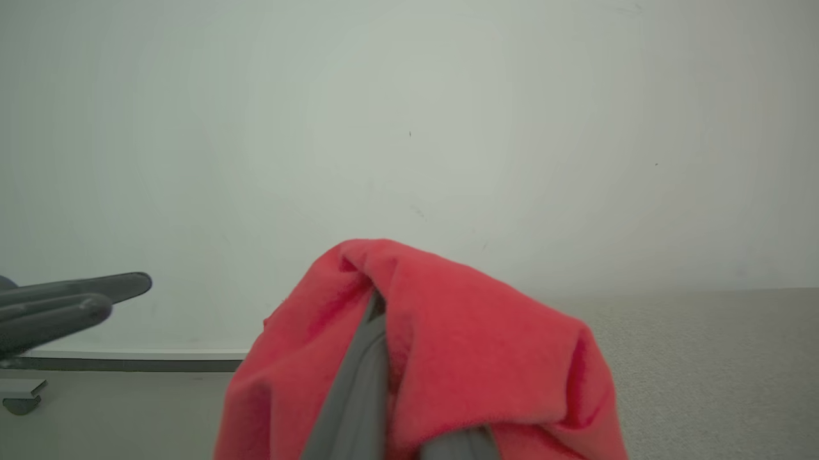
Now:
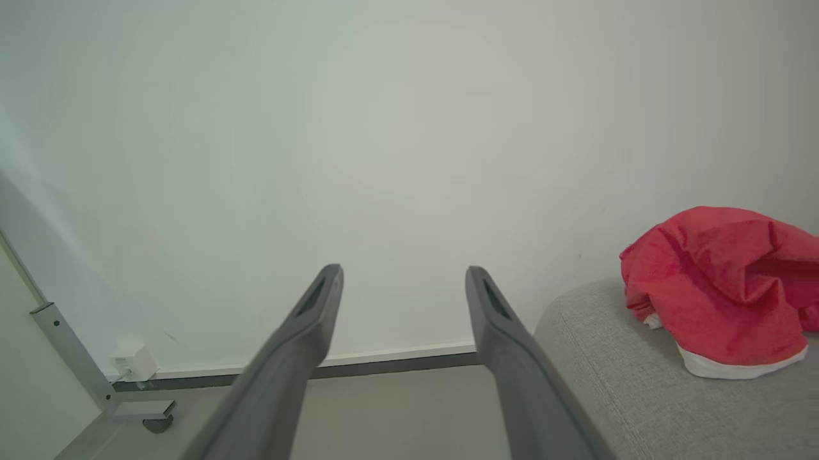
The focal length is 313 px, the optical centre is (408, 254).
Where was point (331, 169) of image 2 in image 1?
[258, 169]
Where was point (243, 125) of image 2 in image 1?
[175, 110]
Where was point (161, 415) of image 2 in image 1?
[28, 395]
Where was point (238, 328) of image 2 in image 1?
[132, 312]
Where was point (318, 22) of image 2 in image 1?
[267, 36]
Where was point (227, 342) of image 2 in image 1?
[117, 325]
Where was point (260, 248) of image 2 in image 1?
[170, 232]
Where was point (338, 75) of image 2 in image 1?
[278, 86]
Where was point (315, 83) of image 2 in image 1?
[255, 88]
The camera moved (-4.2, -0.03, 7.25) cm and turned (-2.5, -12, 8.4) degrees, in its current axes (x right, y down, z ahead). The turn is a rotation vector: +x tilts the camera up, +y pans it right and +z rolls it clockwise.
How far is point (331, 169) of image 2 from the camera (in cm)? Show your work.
In image 1: (258, 169)
Lens distortion: small
Corrected for the turn = (258, 169) rotated by (2.5, 12, -8.4) degrees = (320, 178)
Parallax in x = 320 - 331 = -11 px
Pixels from centre = 320 - 408 = -88 px
Depth = (focal length · move right - pixels from centre · move ahead) / parallax = (313 · (-4.2) - (-88) · 7.25) / (-11) = (-1314.6 - (-638)) / (-11) = -676.6 / (-11) = 61.5 cm
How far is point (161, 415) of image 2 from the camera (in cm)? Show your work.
In image 1: (28, 395)
Lens distortion: too large to triangulate
Depth by eye ≈ 71.8 cm
